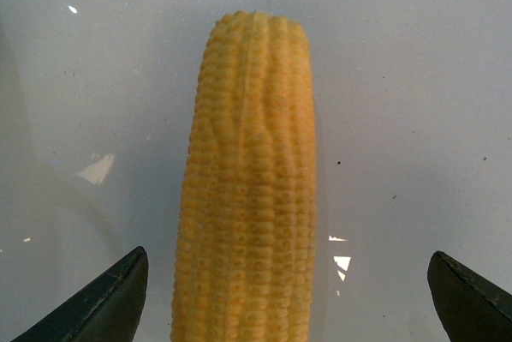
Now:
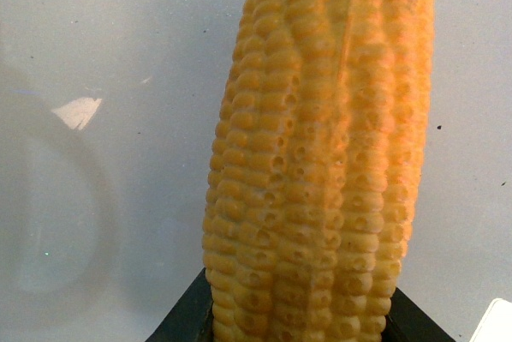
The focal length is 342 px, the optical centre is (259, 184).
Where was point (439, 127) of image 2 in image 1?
[339, 162]
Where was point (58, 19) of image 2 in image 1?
[68, 123]
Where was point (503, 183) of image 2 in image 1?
[394, 197]
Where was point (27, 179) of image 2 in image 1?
[57, 235]
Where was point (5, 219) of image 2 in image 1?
[44, 265]
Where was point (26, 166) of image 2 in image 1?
[55, 226]
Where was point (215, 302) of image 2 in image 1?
on the gripper
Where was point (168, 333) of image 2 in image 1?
on the gripper
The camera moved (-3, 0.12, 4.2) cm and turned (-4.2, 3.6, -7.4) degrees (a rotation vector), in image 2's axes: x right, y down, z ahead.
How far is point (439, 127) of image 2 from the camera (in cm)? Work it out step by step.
Same point in image 1: (339, 162)
Lens distortion: small
Without the rotation = (339, 162) rotated by (4.2, -3.6, 7.4) degrees = (321, 146)
Shift in x = 321 - 439 = -118 px
Pixels from centre = 321 - 259 = 62 px
Depth = (focal length * move right - pixels from centre * move ahead) / shift = (342 * (-3) - 62 * 4.2) / (-118) = (-1026 - 260.4) / (-118) = -1286.4 / (-118) = 10.9 cm
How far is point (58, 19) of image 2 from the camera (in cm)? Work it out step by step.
Same point in image 1: (68, 123)
Lens distortion: small
Without the rotation = (68, 123) rotated by (4.2, -3.6, 7.4) degrees = (47, 67)
Shift in y = 67 - 19 = 48 px
Pixels from centre = 67 - 184 = -117 px
Depth = (focal length * move down - pixels from centre * move ahead) / shift = (342 * 0.12 - (-117) * 4.2) / 48 = (41.04 - (-491.4)) / 48 = 532.44 / 48 = 11.1 cm
